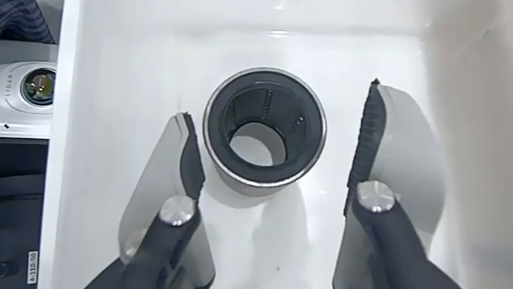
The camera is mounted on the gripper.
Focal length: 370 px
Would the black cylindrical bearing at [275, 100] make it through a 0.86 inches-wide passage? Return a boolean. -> false
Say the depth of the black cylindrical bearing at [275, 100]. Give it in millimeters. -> 174 millimeters
